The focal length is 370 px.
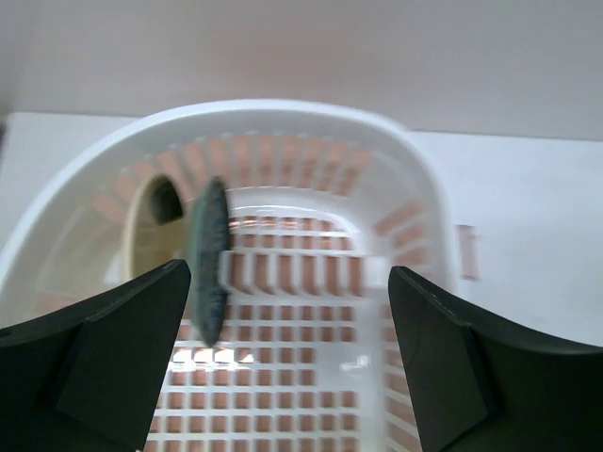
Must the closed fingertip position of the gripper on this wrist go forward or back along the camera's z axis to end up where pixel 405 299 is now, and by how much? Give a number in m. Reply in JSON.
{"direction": "back", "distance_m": 0.025}

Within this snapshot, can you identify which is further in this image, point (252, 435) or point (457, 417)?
point (252, 435)

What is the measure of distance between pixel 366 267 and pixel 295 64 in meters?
0.22

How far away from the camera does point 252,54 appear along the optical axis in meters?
0.36

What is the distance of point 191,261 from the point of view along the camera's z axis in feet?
0.86

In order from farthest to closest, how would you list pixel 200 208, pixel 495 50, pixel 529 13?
pixel 495 50 > pixel 529 13 > pixel 200 208

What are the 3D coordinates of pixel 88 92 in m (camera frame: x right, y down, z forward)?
(-0.241, -0.154, 0.414)

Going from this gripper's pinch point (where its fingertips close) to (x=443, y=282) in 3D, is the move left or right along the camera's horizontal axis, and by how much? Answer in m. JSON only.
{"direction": "right", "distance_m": 0.114}

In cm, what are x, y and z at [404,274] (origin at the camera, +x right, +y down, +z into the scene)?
(3.5, 1.6, 12.7)

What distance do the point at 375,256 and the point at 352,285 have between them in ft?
0.14

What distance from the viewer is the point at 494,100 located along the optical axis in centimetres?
43.1

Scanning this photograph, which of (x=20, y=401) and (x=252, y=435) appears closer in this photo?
(x=20, y=401)

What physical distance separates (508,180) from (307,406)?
0.38 m

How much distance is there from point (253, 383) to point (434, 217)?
0.792 feet

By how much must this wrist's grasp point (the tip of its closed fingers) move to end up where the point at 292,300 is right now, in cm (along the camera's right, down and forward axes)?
(-0.4, 6.1, 25.4)

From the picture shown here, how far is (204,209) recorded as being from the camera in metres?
0.28

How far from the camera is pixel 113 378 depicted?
94mm

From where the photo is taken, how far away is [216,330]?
328 mm

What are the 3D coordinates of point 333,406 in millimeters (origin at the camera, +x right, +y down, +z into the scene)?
(32, 182, 378)

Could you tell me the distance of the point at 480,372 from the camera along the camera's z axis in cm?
7.1

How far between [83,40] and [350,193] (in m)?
0.30

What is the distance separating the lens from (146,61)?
36.9 cm

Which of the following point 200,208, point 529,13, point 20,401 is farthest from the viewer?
point 529,13

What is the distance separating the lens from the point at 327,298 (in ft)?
1.33

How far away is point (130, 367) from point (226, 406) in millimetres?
300

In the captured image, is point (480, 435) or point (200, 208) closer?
point (480, 435)

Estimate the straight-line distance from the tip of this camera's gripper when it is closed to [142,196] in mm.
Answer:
183
